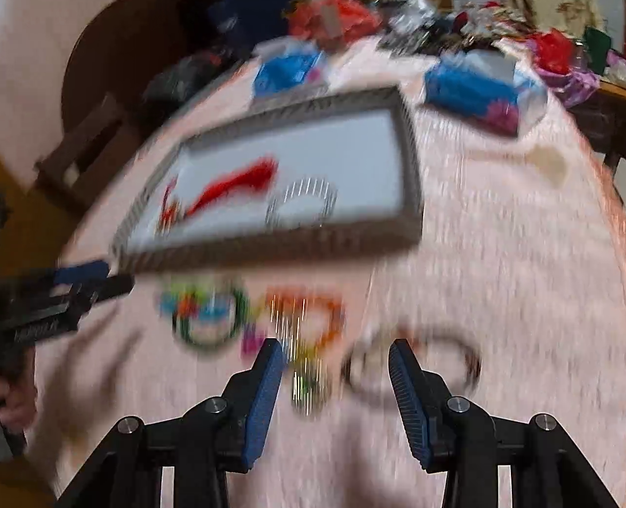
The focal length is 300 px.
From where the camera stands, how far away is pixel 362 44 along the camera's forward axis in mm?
590

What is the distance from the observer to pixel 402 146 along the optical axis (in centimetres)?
28.4

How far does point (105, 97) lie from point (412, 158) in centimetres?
108.8

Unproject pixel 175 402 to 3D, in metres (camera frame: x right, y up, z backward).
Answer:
(-0.106, -0.110, -0.192)

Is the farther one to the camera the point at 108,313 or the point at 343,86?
the point at 343,86

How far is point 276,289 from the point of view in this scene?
0.23 meters

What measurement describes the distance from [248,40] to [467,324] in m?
0.94

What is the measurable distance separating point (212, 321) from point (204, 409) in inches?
6.56

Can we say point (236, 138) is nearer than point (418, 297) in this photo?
No

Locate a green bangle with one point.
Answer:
[210, 322]

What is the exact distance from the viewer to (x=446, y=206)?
226 mm

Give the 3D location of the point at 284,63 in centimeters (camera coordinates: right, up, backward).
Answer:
(-5.3, 32.5, -44.0)

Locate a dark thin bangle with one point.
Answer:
[471,366]

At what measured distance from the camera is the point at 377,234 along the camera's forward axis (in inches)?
8.12

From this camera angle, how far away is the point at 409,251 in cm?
21.0

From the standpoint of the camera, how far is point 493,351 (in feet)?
0.49

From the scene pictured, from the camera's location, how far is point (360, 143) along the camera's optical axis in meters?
0.31

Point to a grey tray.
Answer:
[409, 158]

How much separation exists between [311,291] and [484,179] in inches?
7.03

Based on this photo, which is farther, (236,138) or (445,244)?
(236,138)

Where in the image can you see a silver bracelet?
(302, 205)
